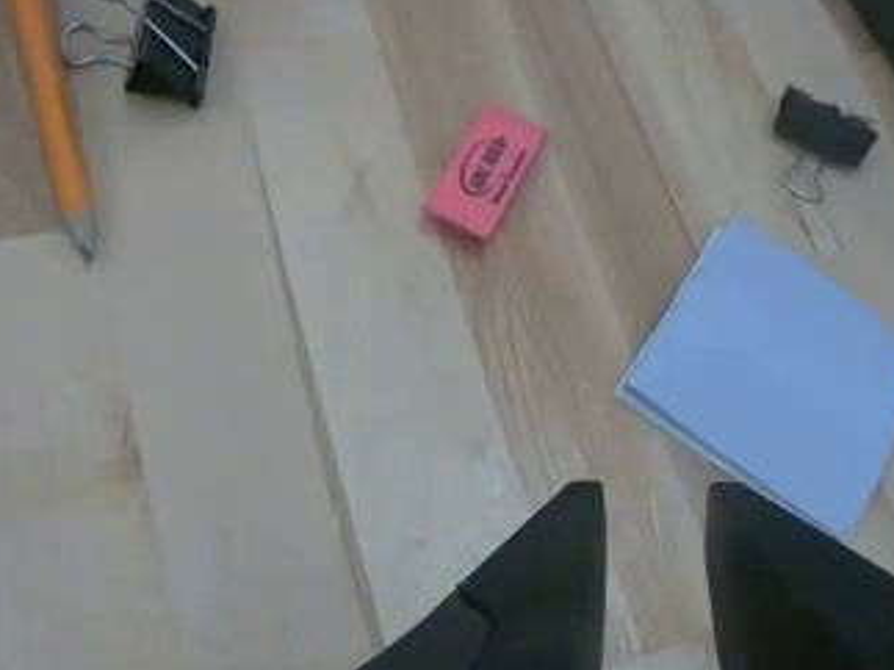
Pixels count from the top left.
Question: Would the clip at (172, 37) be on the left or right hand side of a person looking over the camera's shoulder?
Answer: Left

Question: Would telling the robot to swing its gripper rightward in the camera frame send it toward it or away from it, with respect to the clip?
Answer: Away from it

